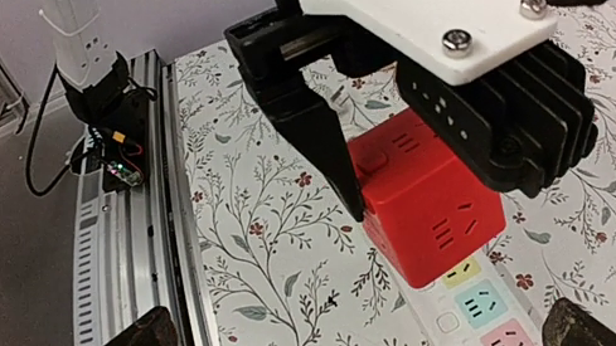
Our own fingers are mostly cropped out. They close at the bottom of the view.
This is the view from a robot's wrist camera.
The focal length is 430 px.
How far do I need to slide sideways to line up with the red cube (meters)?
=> right: 0.032 metres
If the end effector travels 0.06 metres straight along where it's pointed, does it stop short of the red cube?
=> yep
